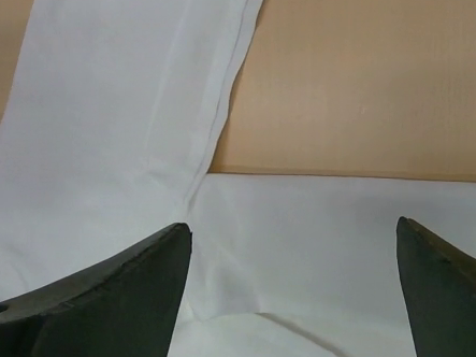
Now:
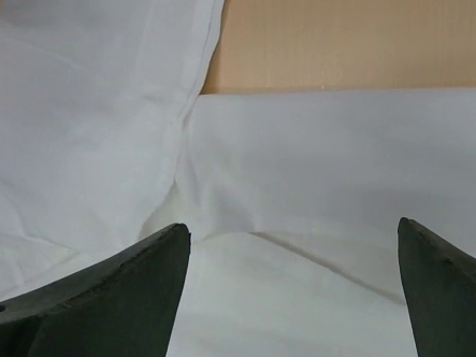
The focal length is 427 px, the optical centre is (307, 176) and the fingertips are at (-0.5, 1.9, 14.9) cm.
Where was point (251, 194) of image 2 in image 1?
[257, 275]
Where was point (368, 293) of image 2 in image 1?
out of view
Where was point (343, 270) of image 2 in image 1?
[347, 355]
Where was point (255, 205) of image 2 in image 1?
[260, 286]
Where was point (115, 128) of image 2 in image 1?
[122, 201]
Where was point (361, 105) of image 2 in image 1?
[369, 192]
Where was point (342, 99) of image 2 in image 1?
[350, 185]
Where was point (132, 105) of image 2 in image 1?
[140, 180]
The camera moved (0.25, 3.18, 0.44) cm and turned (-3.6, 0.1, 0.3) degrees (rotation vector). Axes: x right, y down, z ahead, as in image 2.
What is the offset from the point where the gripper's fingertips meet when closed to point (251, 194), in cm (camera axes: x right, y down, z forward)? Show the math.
In image 1: (257, 275)
Lens distortion: small
With the camera's turn undone = (257, 275) rotated by (3.6, -0.1, -0.3) degrees = (257, 247)
Shift in y = 247 - 194 = 53 px
Pixels from centre = 247 - 176 = 71 px
Depth = (focal length * move down - pixels from centre * move ahead) / shift = (427 * 3.18 - 71 * 0.44) / 53 = (1357.86 - 31.24) / 53 = 1326.62 / 53 = 25.0 cm
Right of the camera = (x - centre x) * depth / focal length = (251 - 307) * 25.0 / 427 = -3.3 cm
Down from the camera = (y - centre y) * depth / focal length = (194 - 176) * 25.0 / 427 = 1.1 cm
From the fingertips = (right, down, depth) - fingertips = (-3.3, 1.1, 25.0) - (-0.5, 1.9, 14.9) = (-2.8, -0.8, 10.1) cm
Would the fingertips close on that exact spot? no
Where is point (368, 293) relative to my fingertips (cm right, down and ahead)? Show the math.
In image 1: out of view, so can't triangulate
Estimated depth: about 23.3 cm
Right of the camera = (x - centre x) * depth / focal length = (368 - 307) * 23.3 / 427 = 3.3 cm
Down from the camera = (y - centre y) * depth / focal length = (293 - 176) * 23.3 / 427 = 6.4 cm
From the fingertips = (right, down, depth) - fingertips = (3.3, 6.4, 23.3) - (-0.5, 1.9, 14.9) = (3.8, 4.5, 8.4) cm
Would the fingertips close on that exact spot? no
